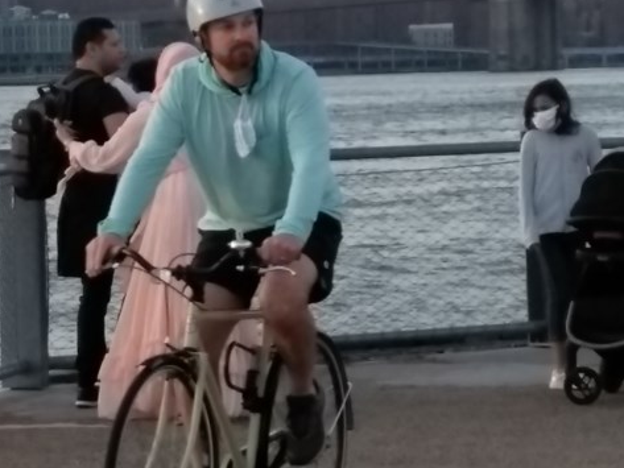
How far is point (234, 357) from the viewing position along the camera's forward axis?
6.53 m

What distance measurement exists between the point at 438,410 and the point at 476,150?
2809 mm

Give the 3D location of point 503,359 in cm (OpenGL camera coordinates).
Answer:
(89, -58, -1178)

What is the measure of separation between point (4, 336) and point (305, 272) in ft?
15.9

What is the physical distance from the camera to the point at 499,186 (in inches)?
535

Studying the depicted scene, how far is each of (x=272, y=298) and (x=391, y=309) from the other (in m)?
7.48

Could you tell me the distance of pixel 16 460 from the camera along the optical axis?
8778 mm

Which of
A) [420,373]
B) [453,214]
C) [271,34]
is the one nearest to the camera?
[420,373]

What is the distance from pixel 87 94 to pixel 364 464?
2281 mm

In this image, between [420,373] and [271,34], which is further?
[271,34]

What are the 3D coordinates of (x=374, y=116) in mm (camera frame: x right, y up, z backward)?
(1949, 3693, -79536)

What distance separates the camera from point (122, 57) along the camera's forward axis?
34.6ft

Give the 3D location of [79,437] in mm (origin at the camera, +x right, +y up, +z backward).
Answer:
(-862, -754, -9354)

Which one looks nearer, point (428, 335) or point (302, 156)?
point (302, 156)

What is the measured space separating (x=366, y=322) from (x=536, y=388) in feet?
11.7

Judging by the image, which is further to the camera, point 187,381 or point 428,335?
point 428,335

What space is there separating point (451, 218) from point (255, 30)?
23.7ft

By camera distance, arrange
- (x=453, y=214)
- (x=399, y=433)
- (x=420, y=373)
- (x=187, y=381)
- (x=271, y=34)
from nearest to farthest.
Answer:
1. (x=187, y=381)
2. (x=399, y=433)
3. (x=420, y=373)
4. (x=453, y=214)
5. (x=271, y=34)

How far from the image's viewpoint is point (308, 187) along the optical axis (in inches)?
243

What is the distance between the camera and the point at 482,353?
1204cm

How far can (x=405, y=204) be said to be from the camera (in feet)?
41.8

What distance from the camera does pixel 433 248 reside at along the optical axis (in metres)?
13.5

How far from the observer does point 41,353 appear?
10976 mm
